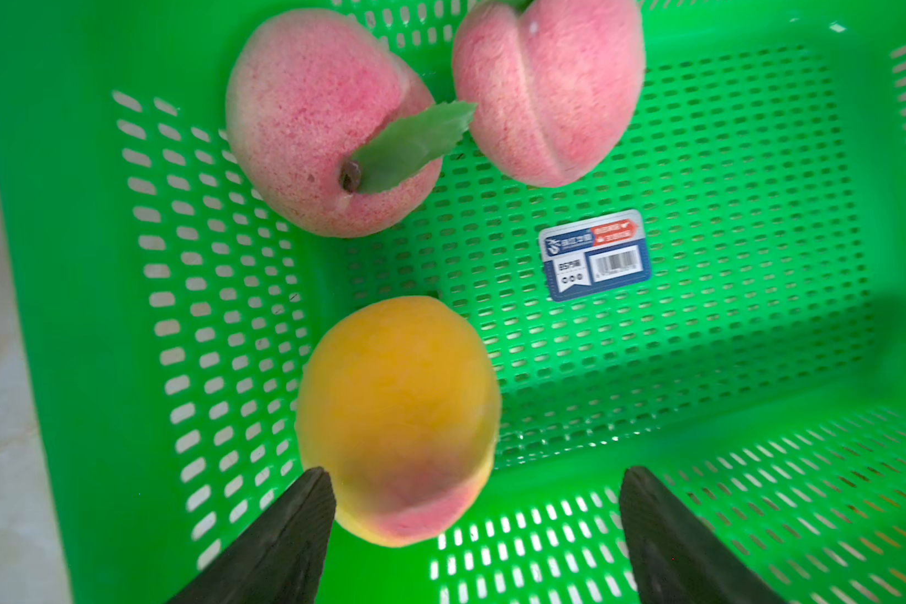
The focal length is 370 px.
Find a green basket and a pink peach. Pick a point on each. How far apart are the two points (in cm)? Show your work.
Green basket: pixel (790, 373), depth ≈ 19.7 cm
Pink peach: pixel (550, 67), depth ≈ 11.5 cm
Difference in the image plane ≈ 18.1 cm
Depth difference = 19.7 - 11.5 = 8.2 cm
Straight-line distance = √(difference in the image plane² + depth difference²) = √(18.1² + 8.2²) = 19.9 cm
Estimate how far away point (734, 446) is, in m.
0.18
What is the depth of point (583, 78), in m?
0.12
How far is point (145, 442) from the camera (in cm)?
8.7
